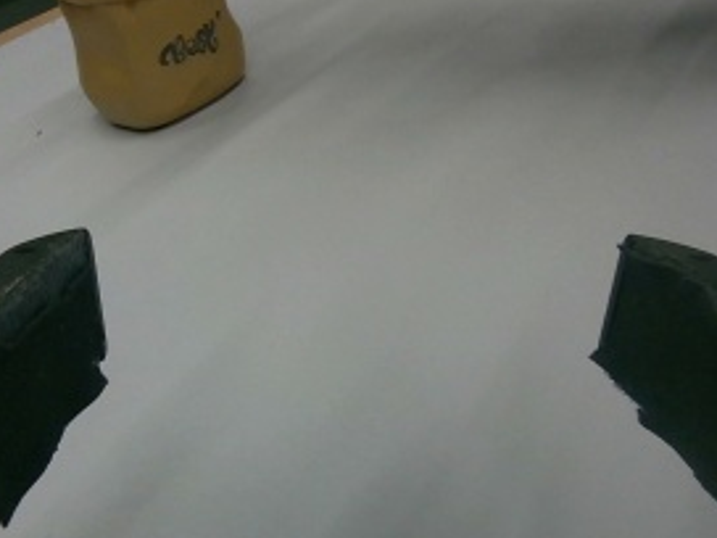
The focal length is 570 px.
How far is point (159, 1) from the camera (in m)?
0.25
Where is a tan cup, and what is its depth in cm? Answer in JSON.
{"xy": [148, 19], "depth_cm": 24.7}
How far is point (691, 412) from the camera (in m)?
0.08
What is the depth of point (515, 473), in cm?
13.5
